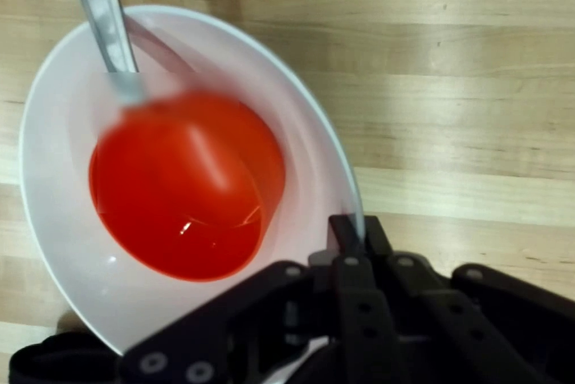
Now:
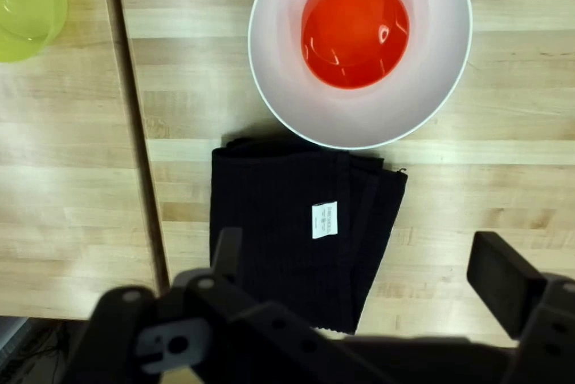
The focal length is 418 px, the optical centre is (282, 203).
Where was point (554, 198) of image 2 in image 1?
out of view
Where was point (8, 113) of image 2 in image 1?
out of view
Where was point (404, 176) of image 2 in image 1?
out of view
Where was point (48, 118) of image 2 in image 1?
out of view
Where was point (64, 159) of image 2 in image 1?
out of view
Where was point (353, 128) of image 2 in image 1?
hidden
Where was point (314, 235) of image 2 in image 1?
out of view
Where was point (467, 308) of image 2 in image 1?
out of view
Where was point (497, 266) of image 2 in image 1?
on the gripper
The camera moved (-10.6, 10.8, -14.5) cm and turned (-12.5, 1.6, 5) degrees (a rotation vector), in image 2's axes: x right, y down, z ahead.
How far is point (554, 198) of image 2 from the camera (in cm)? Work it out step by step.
Same point in image 1: out of view, so can't triangulate
Depth ≈ 45.3 cm
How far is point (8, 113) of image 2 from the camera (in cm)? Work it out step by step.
Same point in image 1: out of view, so can't triangulate
Depth ≈ 46.3 cm
